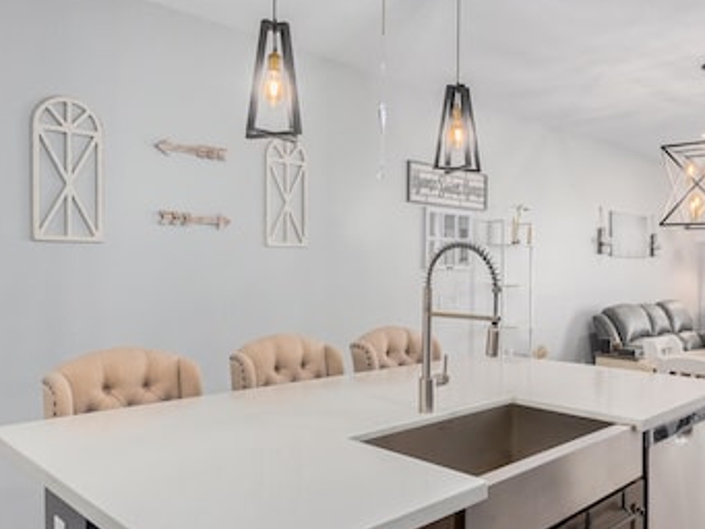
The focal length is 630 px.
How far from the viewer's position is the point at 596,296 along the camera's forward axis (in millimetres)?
6505

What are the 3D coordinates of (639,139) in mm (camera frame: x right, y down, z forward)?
(3092, -1345, 6387)

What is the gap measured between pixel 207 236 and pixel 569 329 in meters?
3.97

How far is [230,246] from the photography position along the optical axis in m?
3.74

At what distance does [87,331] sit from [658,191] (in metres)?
6.99

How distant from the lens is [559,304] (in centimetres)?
603

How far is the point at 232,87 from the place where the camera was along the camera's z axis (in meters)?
3.74

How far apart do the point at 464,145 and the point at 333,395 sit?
128 cm

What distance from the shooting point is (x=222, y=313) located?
12.2ft

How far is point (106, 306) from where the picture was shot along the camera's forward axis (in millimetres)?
3322

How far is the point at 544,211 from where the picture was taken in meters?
5.87

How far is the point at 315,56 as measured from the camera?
410cm

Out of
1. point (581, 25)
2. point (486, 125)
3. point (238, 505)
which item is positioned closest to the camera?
point (238, 505)

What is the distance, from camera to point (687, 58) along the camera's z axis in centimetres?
373

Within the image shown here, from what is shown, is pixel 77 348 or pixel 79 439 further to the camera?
pixel 77 348

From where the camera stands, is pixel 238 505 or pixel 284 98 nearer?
pixel 238 505

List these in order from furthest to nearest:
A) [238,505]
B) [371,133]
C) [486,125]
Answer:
1. [486,125]
2. [371,133]
3. [238,505]

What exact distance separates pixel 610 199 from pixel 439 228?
2931mm

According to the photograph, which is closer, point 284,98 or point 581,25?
point 284,98

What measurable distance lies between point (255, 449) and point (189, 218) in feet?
7.16

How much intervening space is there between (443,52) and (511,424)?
2.60m

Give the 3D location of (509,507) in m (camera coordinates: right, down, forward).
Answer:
(0.37, 0.57, 1.44)

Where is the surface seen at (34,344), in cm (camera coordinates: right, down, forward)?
(-143, 36, 314)
